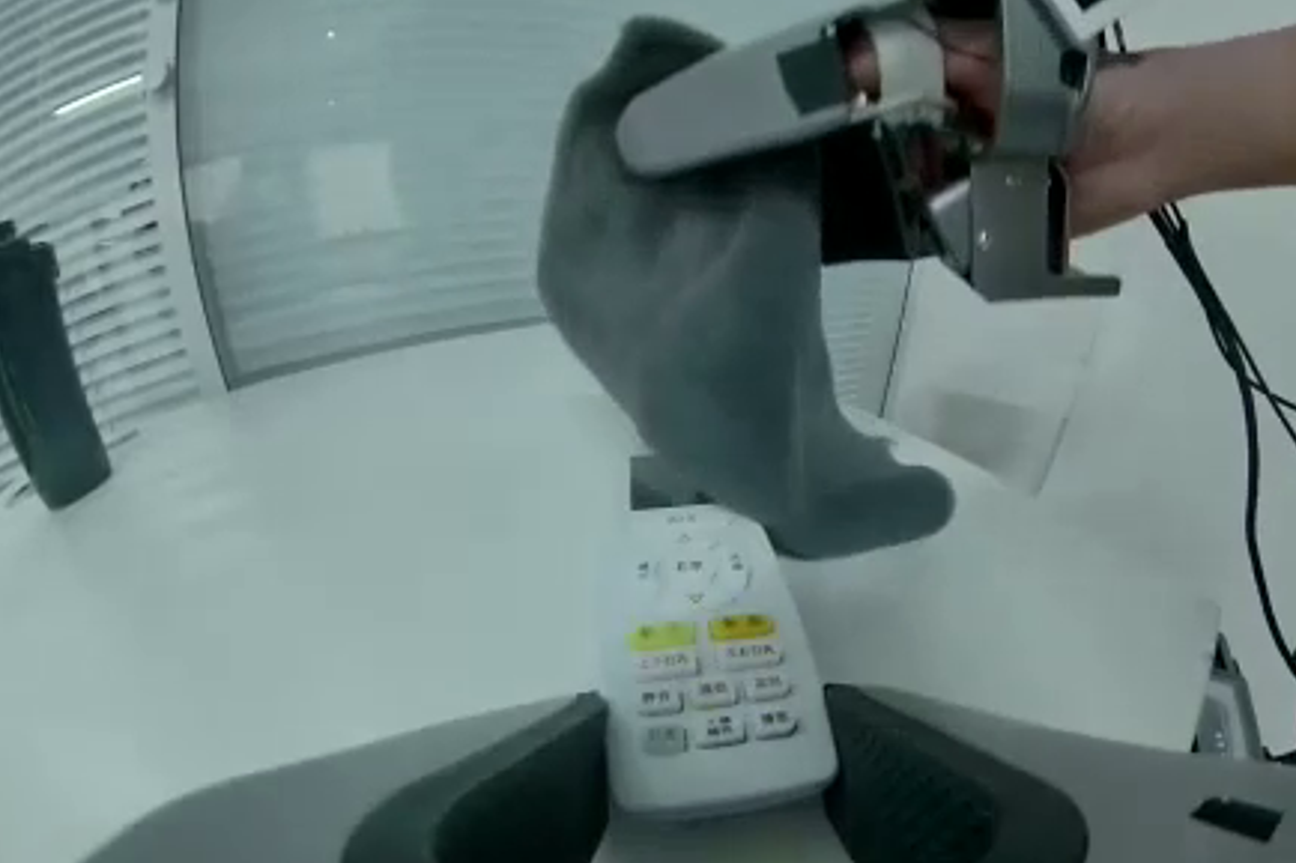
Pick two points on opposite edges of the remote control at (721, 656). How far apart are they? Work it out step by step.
Physical size: about 4.5 cm
Endpoints: (607, 669), (806, 647)
Size in the image = sqrt((806 - 607)^2 + (669 - 647)^2) = 200 px
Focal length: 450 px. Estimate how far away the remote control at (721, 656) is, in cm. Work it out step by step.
Distance from the camera = focal length * physical size / size in the image = 450 * 4.5 / 200 = 10.1 cm
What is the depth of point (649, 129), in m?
0.117
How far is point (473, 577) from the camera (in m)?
0.150
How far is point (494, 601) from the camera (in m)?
0.141
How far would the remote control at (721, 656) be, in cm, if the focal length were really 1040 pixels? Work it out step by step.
Distance from the camera = focal length * physical size / size in the image = 1040 * 4.5 / 200 = 23.4 cm
